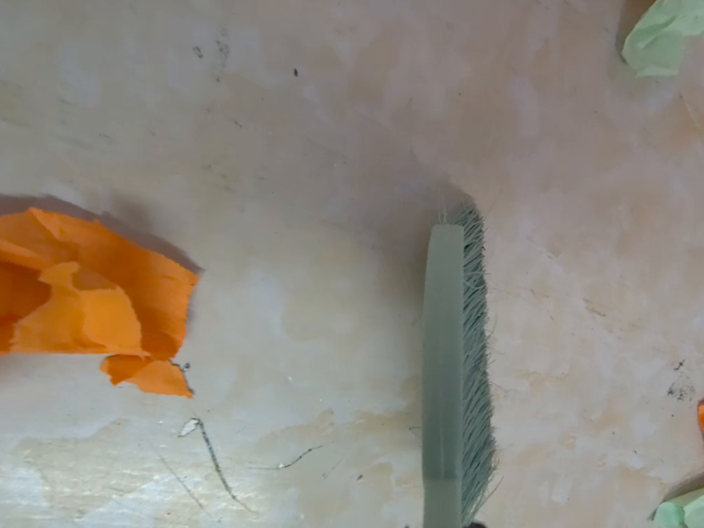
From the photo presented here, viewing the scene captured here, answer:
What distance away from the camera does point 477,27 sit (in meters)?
0.194

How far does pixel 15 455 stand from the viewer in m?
0.170

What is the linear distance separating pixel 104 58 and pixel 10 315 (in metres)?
0.076

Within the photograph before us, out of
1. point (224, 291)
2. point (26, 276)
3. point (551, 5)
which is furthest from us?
point (551, 5)

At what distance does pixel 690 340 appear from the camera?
0.254 meters

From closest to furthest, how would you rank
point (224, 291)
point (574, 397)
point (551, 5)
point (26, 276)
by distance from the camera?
1. point (26, 276)
2. point (224, 291)
3. point (551, 5)
4. point (574, 397)

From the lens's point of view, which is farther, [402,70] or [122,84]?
[402,70]

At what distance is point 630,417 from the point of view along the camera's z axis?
246 millimetres

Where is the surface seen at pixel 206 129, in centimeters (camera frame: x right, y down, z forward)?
(-4.7, -4.2, 17.3)

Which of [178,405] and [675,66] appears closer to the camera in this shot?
[178,405]

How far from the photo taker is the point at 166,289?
174 mm

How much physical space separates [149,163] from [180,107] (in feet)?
0.066

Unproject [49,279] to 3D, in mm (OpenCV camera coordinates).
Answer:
(-85, 5, 155)

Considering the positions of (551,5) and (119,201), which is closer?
(119,201)

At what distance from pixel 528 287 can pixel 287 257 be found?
0.371 feet

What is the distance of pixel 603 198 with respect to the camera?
0.222m

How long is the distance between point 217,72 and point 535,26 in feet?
0.442

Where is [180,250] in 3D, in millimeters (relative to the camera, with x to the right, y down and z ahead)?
(-56, -4, 175)

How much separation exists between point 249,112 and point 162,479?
12.6 cm

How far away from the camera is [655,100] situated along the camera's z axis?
0.738 ft

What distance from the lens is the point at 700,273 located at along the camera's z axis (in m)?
0.250

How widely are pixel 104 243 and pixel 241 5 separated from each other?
0.085 metres

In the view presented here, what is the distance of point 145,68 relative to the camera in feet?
0.546
